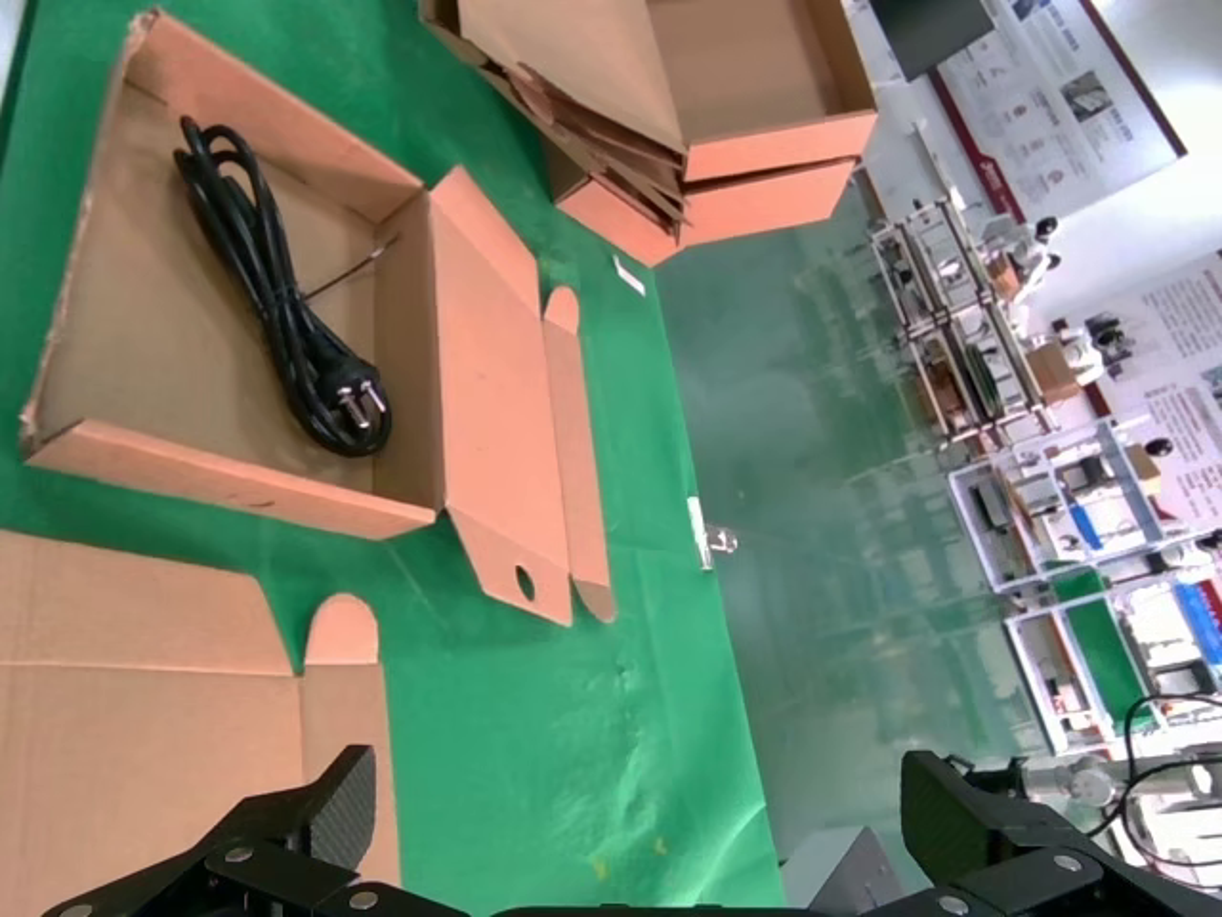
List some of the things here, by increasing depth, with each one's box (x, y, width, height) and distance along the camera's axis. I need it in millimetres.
brown cardboard box: [0, 533, 399, 384]; 296 mm
brown cardboard box: [23, 11, 548, 612]; 366 mm
black power cable: [174, 117, 217, 341]; 401 mm
brown cardboard box: [420, 0, 456, 266]; 638 mm
metal shelf rack: [1004, 573, 216, 182]; 3816 mm
brown cardboard box: [1027, 342, 54, 63]; 4291 mm
brown cardboard box: [1127, 443, 34, 56]; 4315 mm
metal shelf rack: [949, 418, 252, 178]; 4479 mm
metal shelf rack: [871, 201, 185, 246]; 4558 mm
brown cardboard box: [987, 254, 35, 46]; 4686 mm
white poster board: [1064, 254, 158, 273]; 4965 mm
white poster board: [932, 0, 254, 220]; 5328 mm

